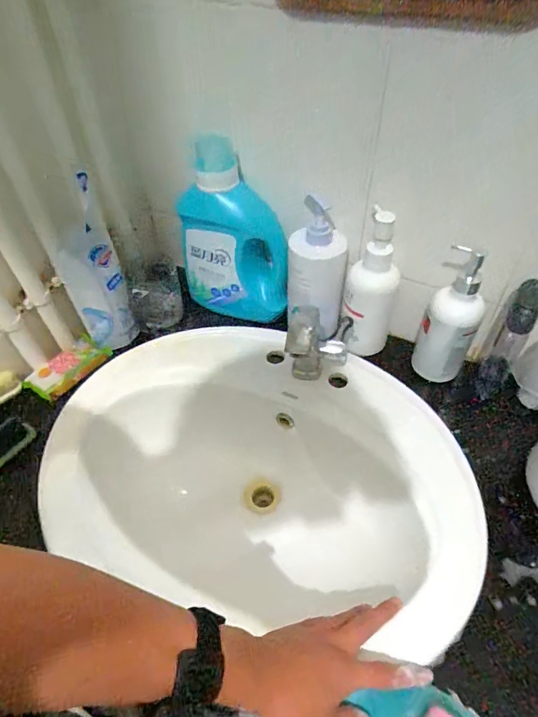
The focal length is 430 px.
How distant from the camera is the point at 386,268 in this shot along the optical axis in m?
0.560

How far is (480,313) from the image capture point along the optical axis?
539 millimetres

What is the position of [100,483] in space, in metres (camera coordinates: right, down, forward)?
(-0.223, 0.165, 0.567)

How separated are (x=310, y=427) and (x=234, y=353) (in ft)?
0.523

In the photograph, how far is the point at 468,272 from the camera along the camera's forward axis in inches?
20.11

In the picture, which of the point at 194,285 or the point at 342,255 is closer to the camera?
the point at 342,255

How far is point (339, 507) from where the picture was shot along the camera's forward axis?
0.582 m

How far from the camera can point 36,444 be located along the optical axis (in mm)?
564

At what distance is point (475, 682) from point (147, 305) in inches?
24.13

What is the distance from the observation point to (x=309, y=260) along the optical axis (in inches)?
22.49

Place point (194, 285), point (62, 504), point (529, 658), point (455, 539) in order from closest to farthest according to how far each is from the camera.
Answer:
point (529, 658)
point (455, 539)
point (62, 504)
point (194, 285)

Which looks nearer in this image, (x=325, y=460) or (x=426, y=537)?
(x=426, y=537)

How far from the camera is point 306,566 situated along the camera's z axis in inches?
21.68

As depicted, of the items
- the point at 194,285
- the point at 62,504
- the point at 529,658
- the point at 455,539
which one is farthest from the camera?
the point at 194,285

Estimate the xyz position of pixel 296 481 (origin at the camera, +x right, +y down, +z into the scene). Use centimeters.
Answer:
(4.2, 18.6, 64.7)

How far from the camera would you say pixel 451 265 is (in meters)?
0.573

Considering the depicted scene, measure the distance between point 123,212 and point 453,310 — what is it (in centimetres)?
57.8

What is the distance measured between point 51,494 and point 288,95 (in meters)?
0.584

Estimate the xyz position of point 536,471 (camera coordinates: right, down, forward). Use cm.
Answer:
(31.4, 13.2, 50.2)

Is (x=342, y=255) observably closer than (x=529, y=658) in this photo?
No

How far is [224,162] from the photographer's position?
2.037 ft

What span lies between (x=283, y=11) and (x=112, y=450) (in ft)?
1.757

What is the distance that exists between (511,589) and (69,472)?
533mm
